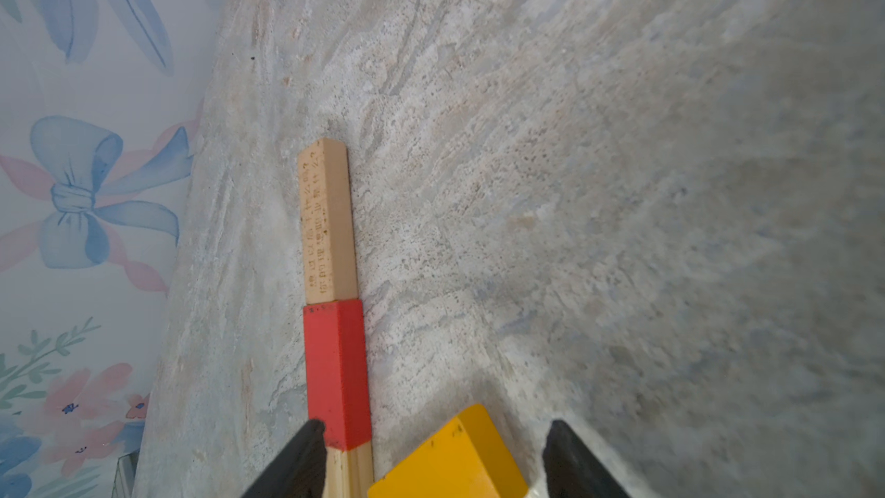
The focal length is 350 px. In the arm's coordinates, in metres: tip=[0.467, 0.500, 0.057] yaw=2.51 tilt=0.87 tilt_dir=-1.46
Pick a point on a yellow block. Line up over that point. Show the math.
Yellow block: pixel (447, 485)
Going straight down, the gripper lands at: (503, 407)
Gap right in the image ~ -0.014 m
Gap up in the image ~ -0.024 m
Image right, in the arm's axes = (cos(yaw), sin(yaw)) = (cos(2.51), sin(2.51)) = (-0.807, 0.590)
Image up, in the arm's axes = (-sin(yaw), cos(yaw)) = (-0.590, -0.807)
Move = gap right * image right + gap up * image up = -0.014 * (-0.807, 0.590) + (-0.024) * (-0.590, -0.807) = (0.025, 0.011) m
New position = tip + move = (0.467, 0.500) + (0.025, 0.011) = (0.492, 0.511) m
Length of the move = sqrt(0.025**2 + 0.011**2) = 0.027 m
Lined up to begin with (within 0.02 m)? 0.027 >= 0.02, so no
